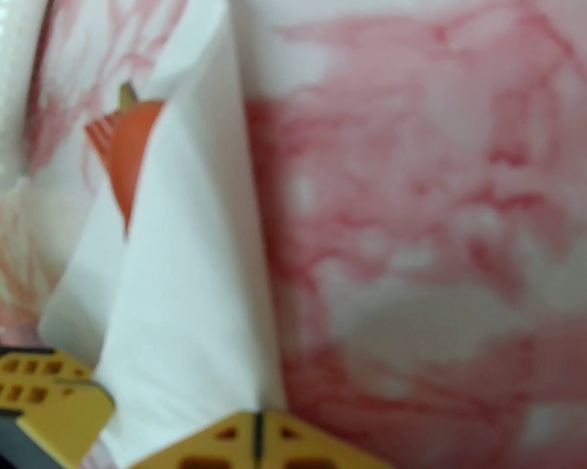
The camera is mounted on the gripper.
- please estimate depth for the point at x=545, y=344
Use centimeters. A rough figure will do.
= 5
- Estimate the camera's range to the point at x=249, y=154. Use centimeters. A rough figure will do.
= 8
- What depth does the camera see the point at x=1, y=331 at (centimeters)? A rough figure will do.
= 37
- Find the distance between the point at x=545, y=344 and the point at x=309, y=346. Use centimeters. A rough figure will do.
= 5
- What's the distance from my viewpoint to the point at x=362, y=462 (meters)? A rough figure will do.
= 0.06
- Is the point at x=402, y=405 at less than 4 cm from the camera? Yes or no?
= no
